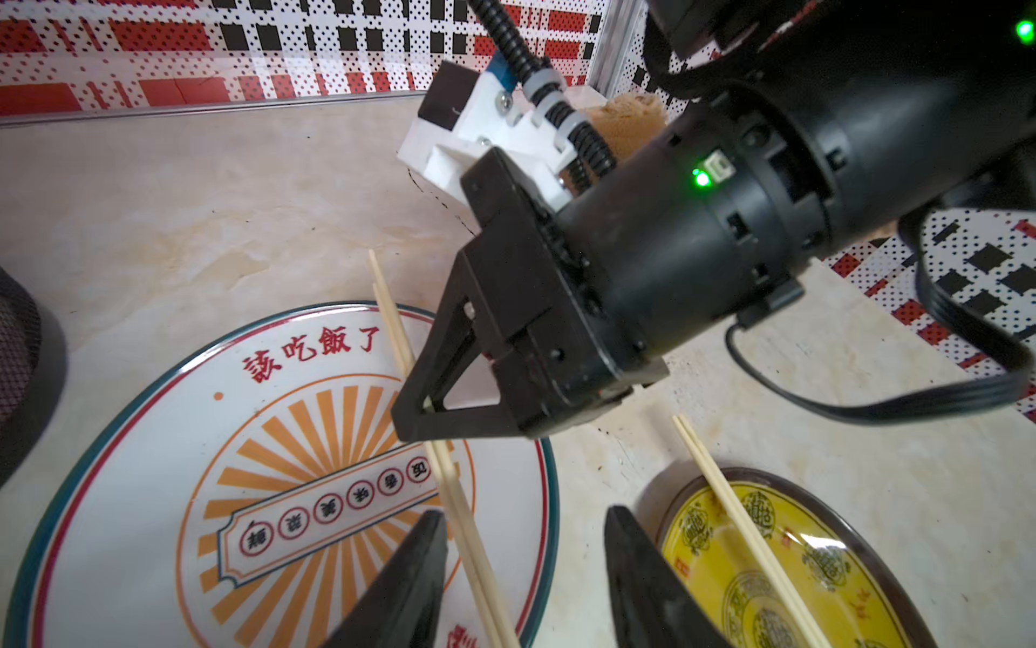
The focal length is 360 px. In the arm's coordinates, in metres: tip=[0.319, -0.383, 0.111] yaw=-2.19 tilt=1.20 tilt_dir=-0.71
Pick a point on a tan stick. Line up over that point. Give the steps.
Tan stick: at (764, 557)
Where the gripper would land: (479, 585)
Gap right in the image ≈ 0.138 m
Gap up in the image ≈ 0.011 m
Image right, in the arm's axes = (cos(yaw), sin(yaw)) = (cos(-2.19), sin(-2.19)) = (-0.580, -0.814)
Image up, in the arm's axes = (-sin(yaw), cos(yaw)) = (0.814, -0.580)
Move = gap right · image right + gap up · image up = 0.138 · (-0.580, -0.814) + 0.011 · (0.814, -0.580) = (-0.071, -0.119) m
Goal = tip + move = (0.319, -0.383) + (-0.071, -0.119) = (0.248, -0.502) m
Length of the move = √((-0.071)² + (-0.119)²) = 0.139 m
Lined up to begin with (within 0.02 m)? 0.139 ≥ 0.02, so no
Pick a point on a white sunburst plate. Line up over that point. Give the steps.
White sunburst plate: at (232, 514)
Where the gripper would land: (479, 585)
Gap right in the image ≈ -0.112 m
Gap up in the image ≈ 0.023 m
Image right, in the arm's axes = (cos(yaw), sin(yaw)) = (cos(-2.19), sin(-2.19)) = (-0.580, -0.814)
Image up, in the arm's axes = (-sin(yaw), cos(yaw)) = (0.814, -0.580)
Move = gap right · image right + gap up · image up = -0.112 · (-0.580, -0.814) + 0.023 · (0.814, -0.580) = (0.084, 0.078) m
Goal = tip + move = (0.319, -0.383) + (0.084, 0.078) = (0.403, -0.305) m
Length of the move = √(0.084² + 0.078²) = 0.115 m
Lined up to begin with (within 0.02 m)? 0.115 ≥ 0.02, so no
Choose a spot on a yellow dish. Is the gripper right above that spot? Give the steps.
Yellow dish: at (858, 601)
Where the gripper would land: (479, 585)
Gap right in the image ≈ 0.204 m
Gap up in the image ≈ -0.003 m
Image right, in the arm's axes = (cos(yaw), sin(yaw)) = (cos(-2.19), sin(-2.19)) = (-0.580, -0.814)
Image up, in the arm's axes = (-sin(yaw), cos(yaw)) = (0.814, -0.580)
Move = gap right · image right + gap up · image up = 0.204 · (-0.580, -0.814) + (-0.003) · (0.814, -0.580) = (-0.121, -0.164) m
Goal = tip + move = (0.319, -0.383) + (-0.121, -0.164) = (0.198, -0.547) m
Length of the move = √((-0.121)² + (-0.164)²) = 0.204 m
Lined up (within 0.02 m)? 0.204 ≥ 0.02, so no
